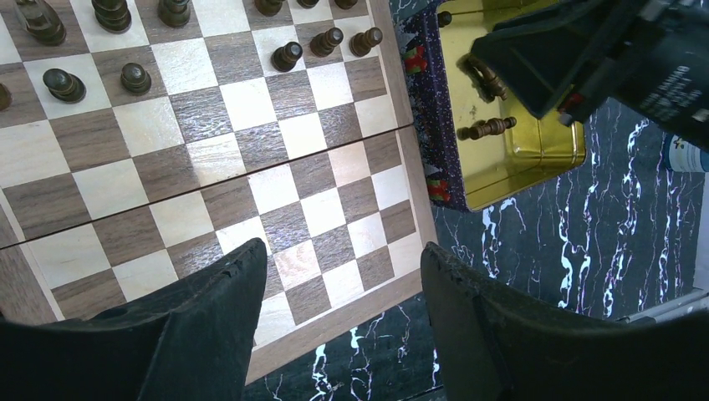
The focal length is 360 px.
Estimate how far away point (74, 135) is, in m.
0.197
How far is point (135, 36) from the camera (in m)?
0.205
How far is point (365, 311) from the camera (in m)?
0.297
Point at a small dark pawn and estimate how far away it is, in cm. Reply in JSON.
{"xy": [65, 85], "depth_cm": 17.4}
